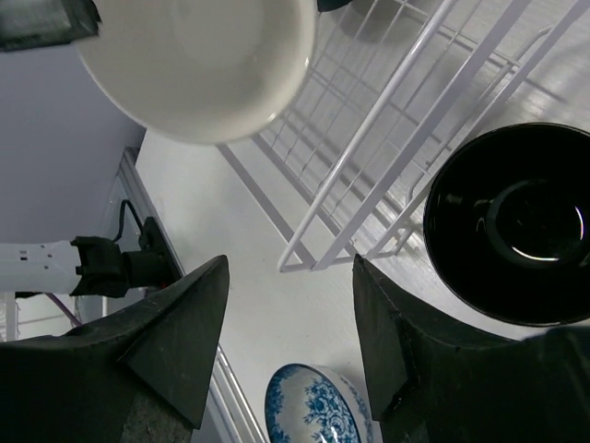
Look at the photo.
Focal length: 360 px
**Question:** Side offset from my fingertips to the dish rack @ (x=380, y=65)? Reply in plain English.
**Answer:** Roughly 0.075 metres to the right for the dish rack @ (x=380, y=65).

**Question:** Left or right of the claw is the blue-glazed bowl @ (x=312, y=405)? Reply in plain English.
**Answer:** Right, as far as I can tell.

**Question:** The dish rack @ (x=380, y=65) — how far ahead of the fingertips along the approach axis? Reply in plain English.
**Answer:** It's 0.243 metres.

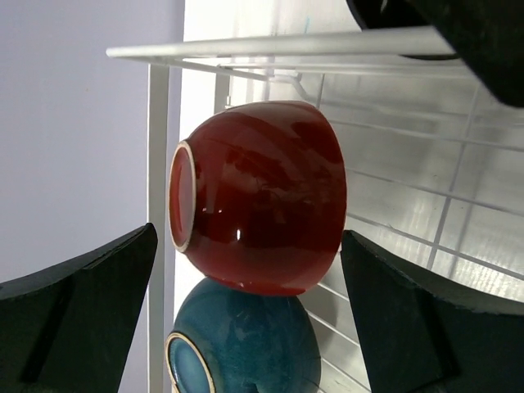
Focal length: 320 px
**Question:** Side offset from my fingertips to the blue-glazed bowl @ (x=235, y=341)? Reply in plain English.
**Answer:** Roughly 0.010 metres to the left for the blue-glazed bowl @ (x=235, y=341).

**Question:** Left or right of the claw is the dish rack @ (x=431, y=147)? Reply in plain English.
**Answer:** Right, as far as I can tell.

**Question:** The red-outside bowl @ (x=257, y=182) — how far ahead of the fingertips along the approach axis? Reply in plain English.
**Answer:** It's 0.010 metres.

